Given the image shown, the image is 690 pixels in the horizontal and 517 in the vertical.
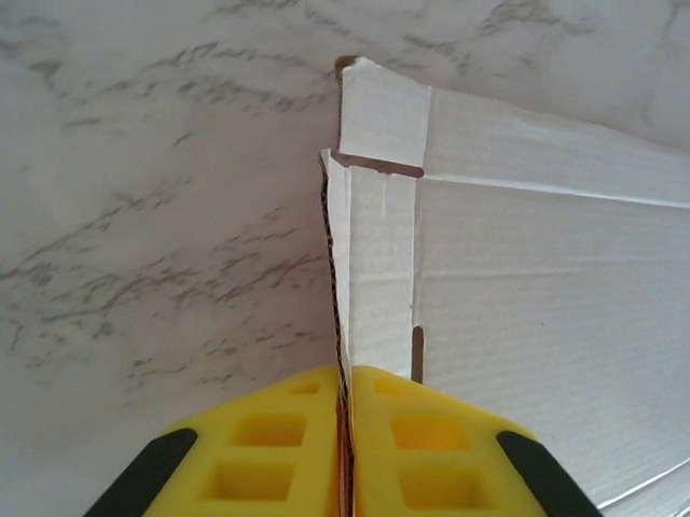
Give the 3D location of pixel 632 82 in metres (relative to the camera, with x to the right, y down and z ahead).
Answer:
(0.135, -0.081, 0.195)

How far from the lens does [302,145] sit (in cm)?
11.9

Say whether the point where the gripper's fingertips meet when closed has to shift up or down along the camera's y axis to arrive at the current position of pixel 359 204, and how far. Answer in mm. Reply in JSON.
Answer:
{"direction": "up", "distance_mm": 44}

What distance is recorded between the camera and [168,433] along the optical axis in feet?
0.210

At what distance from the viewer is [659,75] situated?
20.5cm

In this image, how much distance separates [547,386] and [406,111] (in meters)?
0.122

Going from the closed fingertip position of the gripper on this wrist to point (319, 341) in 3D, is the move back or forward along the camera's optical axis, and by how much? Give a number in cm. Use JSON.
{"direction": "forward", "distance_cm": 2.7}

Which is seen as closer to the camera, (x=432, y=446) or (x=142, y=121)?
(x=432, y=446)

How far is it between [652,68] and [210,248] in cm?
22.5

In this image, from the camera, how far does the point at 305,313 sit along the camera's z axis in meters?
0.120

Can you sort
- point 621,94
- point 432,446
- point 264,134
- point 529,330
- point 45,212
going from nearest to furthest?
point 432,446, point 45,212, point 264,134, point 529,330, point 621,94

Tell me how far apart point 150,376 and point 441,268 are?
0.092 metres

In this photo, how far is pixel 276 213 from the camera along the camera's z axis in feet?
0.380

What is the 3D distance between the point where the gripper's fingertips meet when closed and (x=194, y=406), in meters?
0.041

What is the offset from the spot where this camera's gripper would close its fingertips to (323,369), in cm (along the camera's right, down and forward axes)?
(-0.5, -0.6, -0.8)

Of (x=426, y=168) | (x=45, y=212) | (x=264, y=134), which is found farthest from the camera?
(x=426, y=168)

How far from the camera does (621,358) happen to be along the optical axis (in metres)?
0.191

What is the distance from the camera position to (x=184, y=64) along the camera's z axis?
0.343 feet

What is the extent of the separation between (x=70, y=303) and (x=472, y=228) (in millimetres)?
122

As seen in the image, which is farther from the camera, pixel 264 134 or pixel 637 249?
pixel 637 249

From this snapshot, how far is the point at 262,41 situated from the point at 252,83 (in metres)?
0.012

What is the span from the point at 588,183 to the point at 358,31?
0.119 meters

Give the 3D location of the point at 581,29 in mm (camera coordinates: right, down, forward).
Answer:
(101, -96, 177)

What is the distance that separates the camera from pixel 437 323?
0.461 ft

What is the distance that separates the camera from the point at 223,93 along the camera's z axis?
10.9cm

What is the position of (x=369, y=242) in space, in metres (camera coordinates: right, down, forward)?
(0.007, -0.004, 0.118)

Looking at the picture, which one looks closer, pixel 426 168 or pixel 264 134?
pixel 264 134
